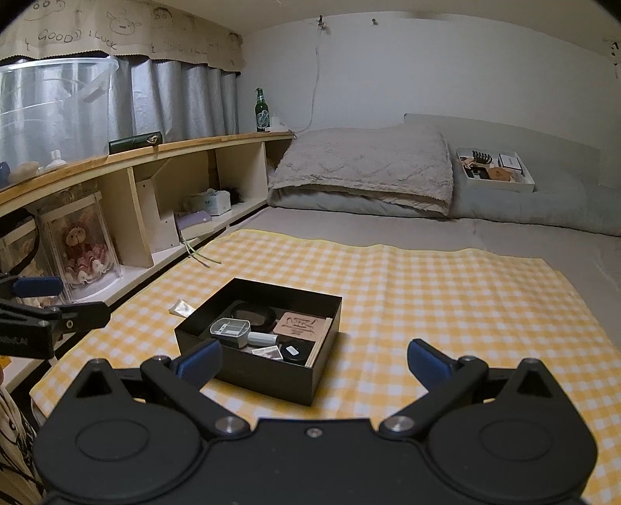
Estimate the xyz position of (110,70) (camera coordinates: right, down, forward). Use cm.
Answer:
(-68.2, -65.8, 59.6)

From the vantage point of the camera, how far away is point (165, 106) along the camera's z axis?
910 millimetres

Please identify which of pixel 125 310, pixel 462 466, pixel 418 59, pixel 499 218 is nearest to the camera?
pixel 462 466

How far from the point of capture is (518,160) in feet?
3.30

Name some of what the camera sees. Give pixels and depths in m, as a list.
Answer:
- flat silvery packet (181, 308): 0.501 m
- black oval dish (254, 314): 0.470 m
- small black round tin (293, 352): 0.403 m
- wooden shelf (175, 150): 0.645 m
- grey plastic case (231, 330): 0.435 m
- tan carved block (300, 325): 0.461 m

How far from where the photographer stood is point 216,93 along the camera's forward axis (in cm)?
117.5

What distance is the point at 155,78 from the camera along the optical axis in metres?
0.82

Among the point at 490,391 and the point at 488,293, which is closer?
the point at 490,391

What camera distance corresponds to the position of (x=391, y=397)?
342 millimetres

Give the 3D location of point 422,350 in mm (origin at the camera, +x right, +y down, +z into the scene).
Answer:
(43, 33, 109)

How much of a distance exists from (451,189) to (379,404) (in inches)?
33.79

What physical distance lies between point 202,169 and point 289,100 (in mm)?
602

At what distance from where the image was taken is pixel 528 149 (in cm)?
104.7

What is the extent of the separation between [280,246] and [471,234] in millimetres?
619

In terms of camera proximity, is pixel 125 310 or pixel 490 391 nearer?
pixel 490 391

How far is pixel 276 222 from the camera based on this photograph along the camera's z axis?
0.99 meters

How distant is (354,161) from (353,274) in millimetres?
554

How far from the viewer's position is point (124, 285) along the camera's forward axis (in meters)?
0.55
